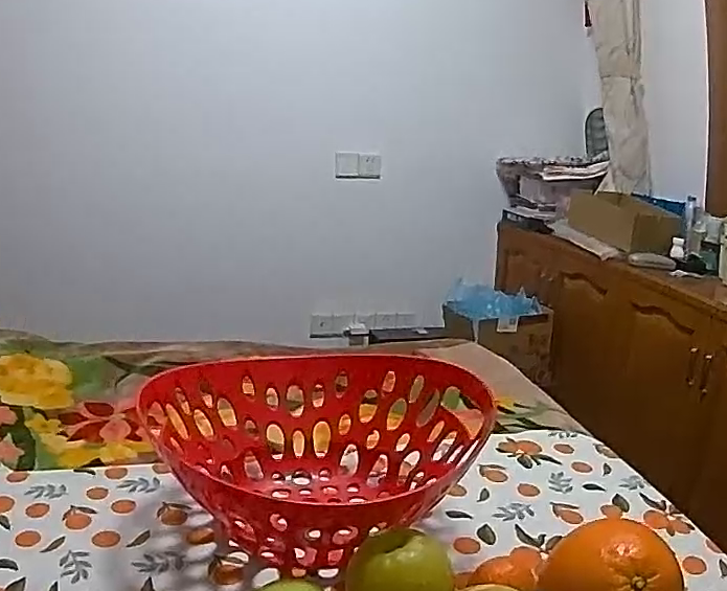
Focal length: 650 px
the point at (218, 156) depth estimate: 7.2 feet.
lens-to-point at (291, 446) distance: 1.7 feet.
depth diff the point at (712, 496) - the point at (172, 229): -2.6 feet.
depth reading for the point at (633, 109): 7.0 feet.
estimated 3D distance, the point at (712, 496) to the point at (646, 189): 3.9 feet.
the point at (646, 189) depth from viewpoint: 7.2 feet.
